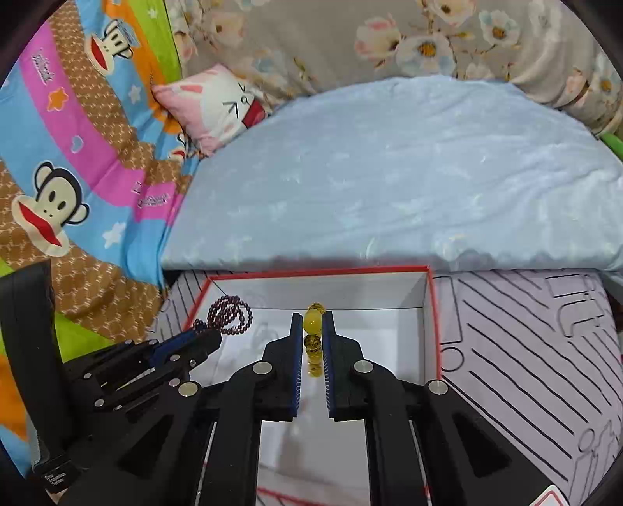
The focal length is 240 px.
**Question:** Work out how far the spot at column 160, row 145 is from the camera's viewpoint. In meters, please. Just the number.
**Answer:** 0.56

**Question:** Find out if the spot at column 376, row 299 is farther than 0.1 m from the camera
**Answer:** yes

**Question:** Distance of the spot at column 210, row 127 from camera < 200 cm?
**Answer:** yes

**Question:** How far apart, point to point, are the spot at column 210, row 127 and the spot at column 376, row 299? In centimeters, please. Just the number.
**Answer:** 76

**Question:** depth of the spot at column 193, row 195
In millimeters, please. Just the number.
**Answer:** 498

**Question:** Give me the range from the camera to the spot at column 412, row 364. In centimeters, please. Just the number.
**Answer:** 19

